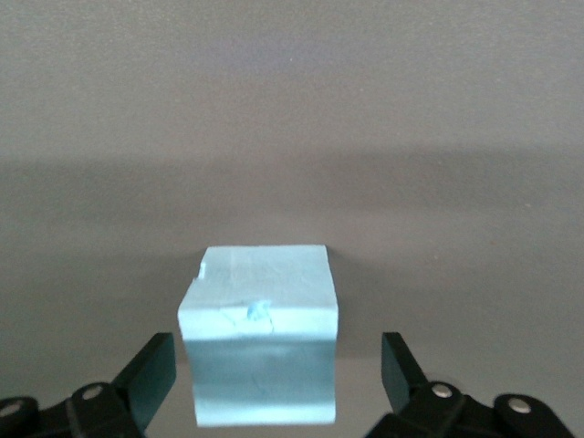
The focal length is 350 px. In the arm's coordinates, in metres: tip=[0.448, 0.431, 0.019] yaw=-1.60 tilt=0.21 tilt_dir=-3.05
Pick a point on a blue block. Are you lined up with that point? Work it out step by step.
Blue block: at (261, 333)
Spot straight below the gripper: (271, 348)
Offset right in the picture ~ -0.003 m
Offset up in the picture ~ 0.025 m
Picture right, in the arm's axes = (cos(yaw), sin(yaw)) = (cos(-1.60), sin(-1.60)) = (-0.029, -1.000)
Picture up, in the arm's axes = (-sin(yaw), cos(yaw)) = (1.000, -0.029)
Move = offset right * picture right + offset up * picture up = -0.003 * (-0.029, -1.000) + 0.025 * (1.000, -0.029) = (0.025, 0.002) m
New position = tip + move = (0.448, 0.431) + (0.025, 0.002) = (0.473, 0.433) m
Length of the move = sqrt(0.025**2 + 0.002**2) = 0.025 m
Lined up (within 0.02 m)? 0.025 >= 0.02, so no
